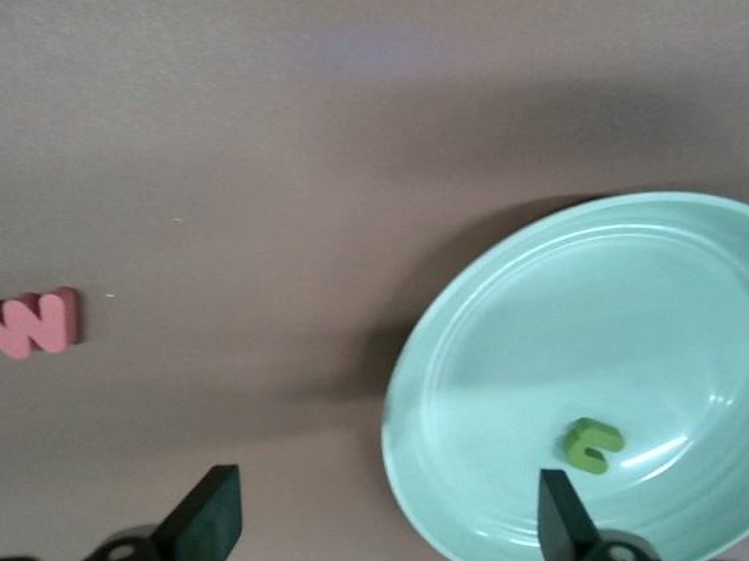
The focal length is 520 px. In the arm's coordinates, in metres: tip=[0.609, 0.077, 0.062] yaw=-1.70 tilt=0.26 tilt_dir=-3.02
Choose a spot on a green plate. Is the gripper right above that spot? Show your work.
Green plate: at (623, 385)
Going straight down, the gripper lands at: (392, 408)
Offset right in the picture: about 0.103 m
Offset up in the picture: about -0.007 m, ignoring height (the point only appears above the landing spot because of the viewpoint)
Picture right, in the arm's axes = (cos(yaw), sin(yaw)) = (cos(-1.70), sin(-1.70)) = (-0.129, -0.992)
Picture up, in the arm's axes = (-sin(yaw), cos(yaw)) = (0.992, -0.129)
Move = offset right * picture right + offset up * picture up = 0.103 * (-0.129, -0.992) + (-0.007) * (0.992, -0.129) = (-0.020, -0.101) m
Goal = tip + move = (0.609, 0.077) + (-0.020, -0.101) = (0.589, -0.024) m
Length of the move = sqrt((-0.020)^2 + (-0.101)^2) = 0.103 m
Lined up (within 0.02 m)? 0.103 >= 0.02, so no
